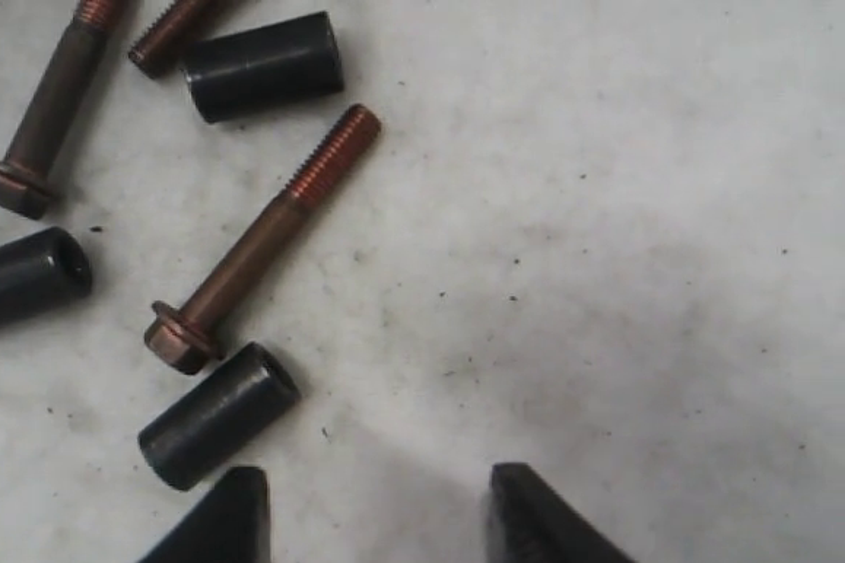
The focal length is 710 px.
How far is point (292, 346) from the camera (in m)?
0.174
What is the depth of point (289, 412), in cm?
17.4
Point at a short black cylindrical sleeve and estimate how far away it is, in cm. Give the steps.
Position in the image: (219, 416)
Endpoints: (153, 469), (282, 365)
Size in pixels = sqrt((282 - 153)**2 + (469 - 365)**2) = 166 px
Actual size ~ 3.7 cm
Distance = focal length * actual size / size in pixels = 710 * 3.7 / 166 = 15.8 cm
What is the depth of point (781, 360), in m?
0.168
